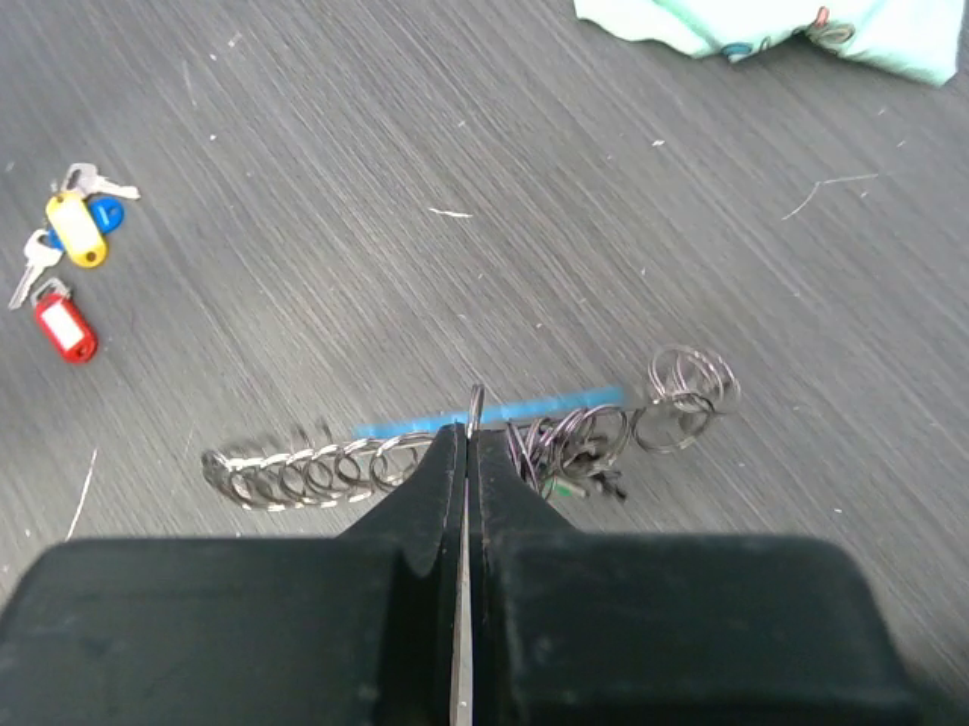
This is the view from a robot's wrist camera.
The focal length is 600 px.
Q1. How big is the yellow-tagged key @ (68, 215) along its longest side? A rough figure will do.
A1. It measures roughly 0.05 m.

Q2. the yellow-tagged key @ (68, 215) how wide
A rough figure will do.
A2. Around 0.02 m across.

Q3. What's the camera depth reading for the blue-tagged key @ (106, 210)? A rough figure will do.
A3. Around 0.37 m.

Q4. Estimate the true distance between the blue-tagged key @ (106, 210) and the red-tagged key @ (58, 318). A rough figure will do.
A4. About 0.07 m.

